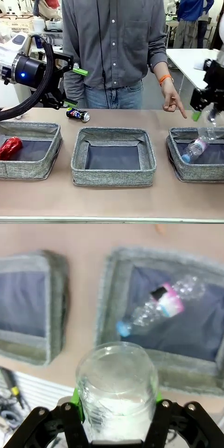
- Which is further into the scene, the held bottle near [117, 385] or the spot at pixel [85, 433]?
- the held bottle near [117, 385]
- camera to the spot at pixel [215, 361] distance pls
Answer in millimetres.
- 325 millimetres
- does the camera sit more than 100 millimetres from the spot at pixel [159, 262]
- yep
- Tell me if the spot at pixel [80, 298] is beyond 600 millimetres from the camera.
- nope
